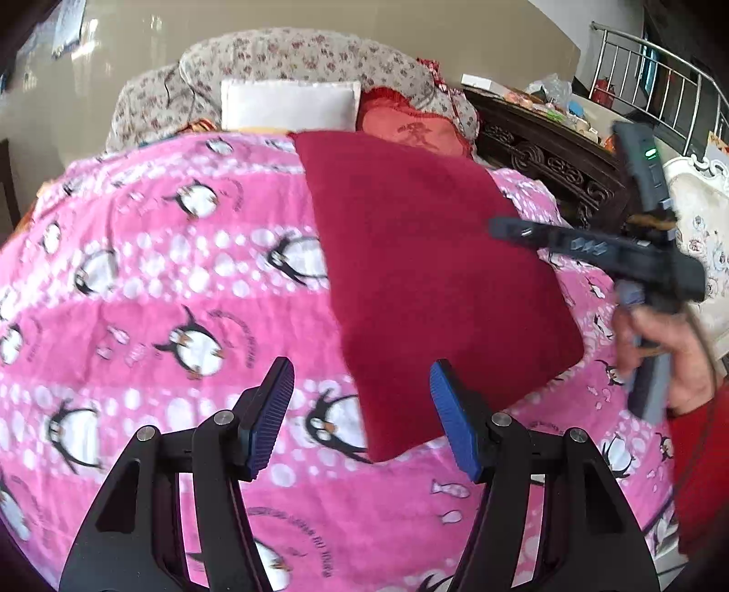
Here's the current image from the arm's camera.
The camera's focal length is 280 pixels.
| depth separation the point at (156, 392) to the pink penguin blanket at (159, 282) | 4 cm. |
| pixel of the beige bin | Not in view. |
